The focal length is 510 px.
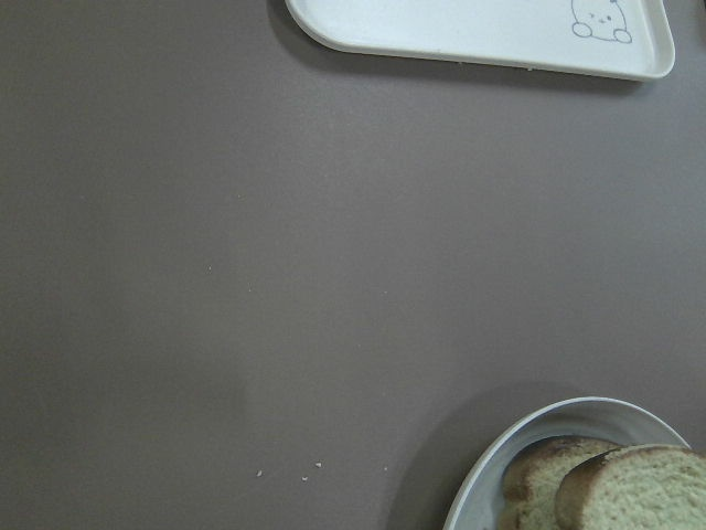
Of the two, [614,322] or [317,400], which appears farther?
[614,322]

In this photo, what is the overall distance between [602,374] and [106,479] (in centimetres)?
28.1

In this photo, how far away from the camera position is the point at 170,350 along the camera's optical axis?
0.769 ft

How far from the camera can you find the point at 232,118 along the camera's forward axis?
0.268 m

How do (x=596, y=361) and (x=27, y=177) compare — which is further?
(x=596, y=361)

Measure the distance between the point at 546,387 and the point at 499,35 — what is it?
0.231m

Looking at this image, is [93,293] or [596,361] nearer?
[93,293]

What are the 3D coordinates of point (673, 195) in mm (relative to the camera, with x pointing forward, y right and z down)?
(379, 237, -53)

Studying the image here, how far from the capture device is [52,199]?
0.230 meters

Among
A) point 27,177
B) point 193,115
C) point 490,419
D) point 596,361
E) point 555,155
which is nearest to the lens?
point 27,177

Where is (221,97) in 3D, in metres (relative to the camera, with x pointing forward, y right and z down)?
(0.268, -0.069, -0.089)

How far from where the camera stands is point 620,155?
1.207ft

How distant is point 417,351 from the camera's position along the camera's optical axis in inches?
10.97

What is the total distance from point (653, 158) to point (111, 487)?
0.403m

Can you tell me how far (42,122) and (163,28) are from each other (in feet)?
0.257

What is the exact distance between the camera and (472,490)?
0.824 feet

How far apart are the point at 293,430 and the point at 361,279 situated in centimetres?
8.4

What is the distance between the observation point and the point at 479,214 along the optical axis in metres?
0.312

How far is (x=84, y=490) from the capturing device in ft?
0.694

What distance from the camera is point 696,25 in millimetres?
436

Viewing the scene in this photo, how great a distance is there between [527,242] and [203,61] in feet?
0.707

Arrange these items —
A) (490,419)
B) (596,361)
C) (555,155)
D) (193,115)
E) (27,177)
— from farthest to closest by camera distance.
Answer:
1. (555,155)
2. (596,361)
3. (490,419)
4. (193,115)
5. (27,177)

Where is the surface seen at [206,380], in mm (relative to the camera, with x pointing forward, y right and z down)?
(238, -68, 52)
